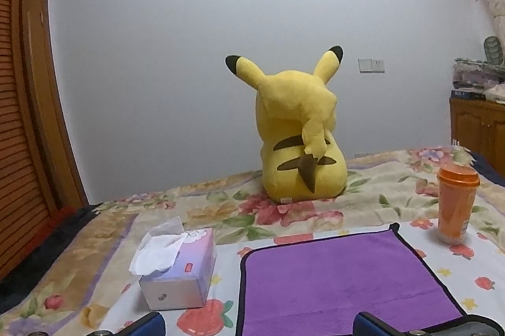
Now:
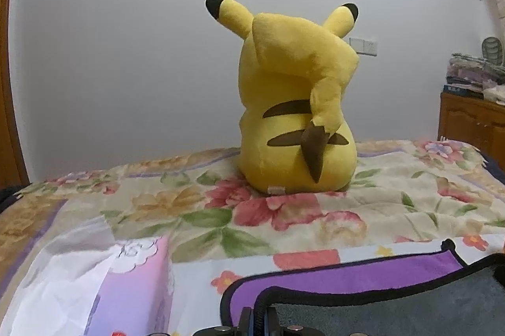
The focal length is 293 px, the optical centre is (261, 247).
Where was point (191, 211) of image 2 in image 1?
[228, 217]
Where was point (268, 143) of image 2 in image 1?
[278, 168]
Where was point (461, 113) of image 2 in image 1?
[467, 115]
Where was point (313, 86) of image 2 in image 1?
[303, 126]
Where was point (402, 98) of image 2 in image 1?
[413, 108]
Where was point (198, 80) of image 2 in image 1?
[231, 110]
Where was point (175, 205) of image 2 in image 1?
[217, 214]
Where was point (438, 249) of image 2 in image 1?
[384, 229]
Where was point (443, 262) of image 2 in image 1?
[384, 237]
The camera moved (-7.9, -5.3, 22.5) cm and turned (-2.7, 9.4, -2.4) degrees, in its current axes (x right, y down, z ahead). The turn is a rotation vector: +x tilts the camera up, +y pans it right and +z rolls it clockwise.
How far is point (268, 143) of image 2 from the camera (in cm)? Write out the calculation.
Same point in image 1: (278, 168)
Lens distortion: small
Without the rotation = (278, 168) rotated by (2.7, -9.4, 2.4) degrees = (233, 152)
Shift in x = 233 - 268 = -35 px
Pixels from centre = 233 - 261 = -28 px
Depth = (focal length * move right - pixels from centre * move ahead) / shift = (293 * (-7.9) - (-28) * 22.5) / (-35) = (-2314.7 - (-630)) / (-35) = -1684.7 / (-35) = 48.1 cm
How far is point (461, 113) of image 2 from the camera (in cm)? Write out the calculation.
Same point in image 1: (467, 115)
Lens distortion: too large to triangulate
Estimated depth ≈ 128.8 cm
